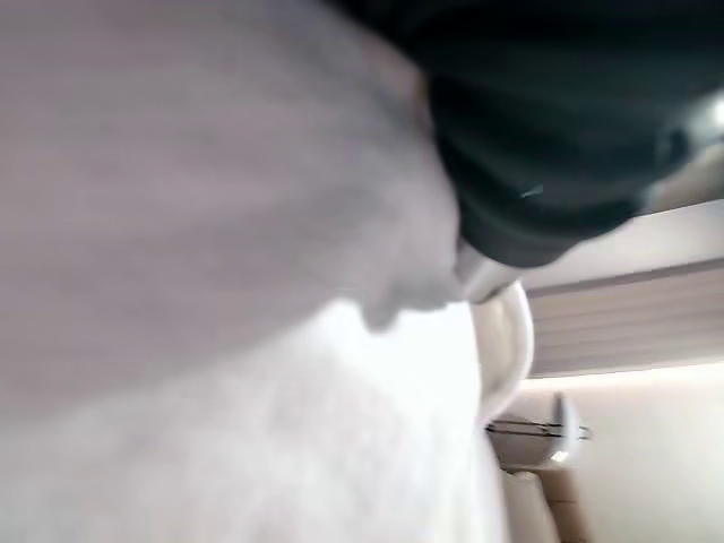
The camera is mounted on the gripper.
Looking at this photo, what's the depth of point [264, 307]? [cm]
9.6cm
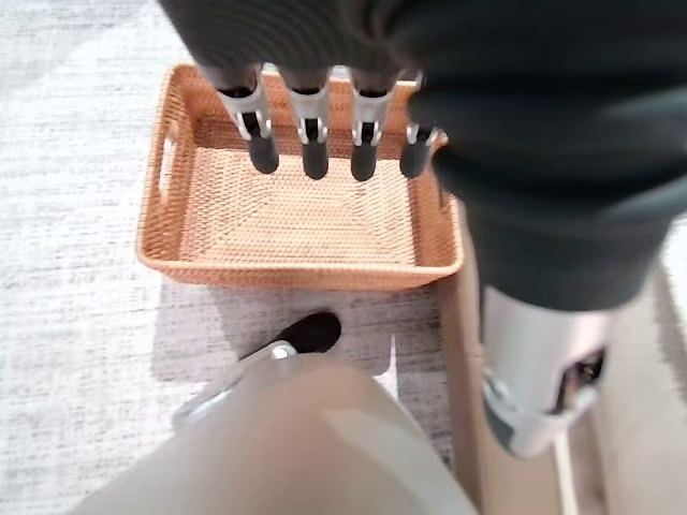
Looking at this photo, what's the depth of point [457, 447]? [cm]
48.1cm
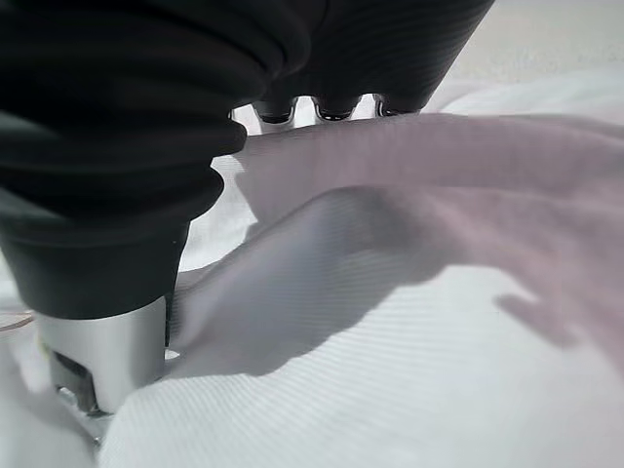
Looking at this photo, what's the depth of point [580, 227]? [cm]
10.3cm
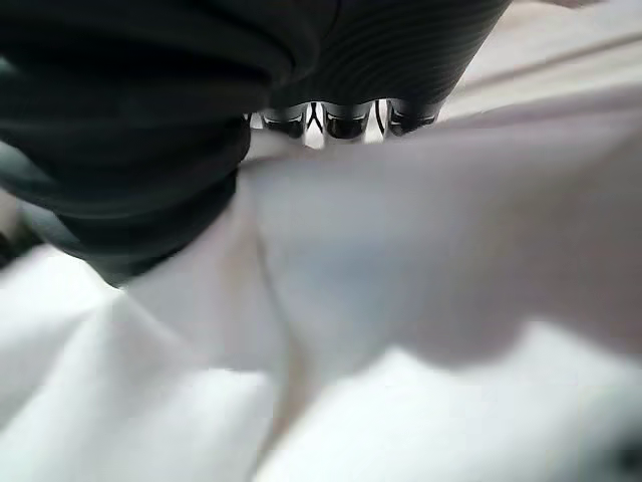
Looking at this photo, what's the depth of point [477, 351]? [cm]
6.5cm
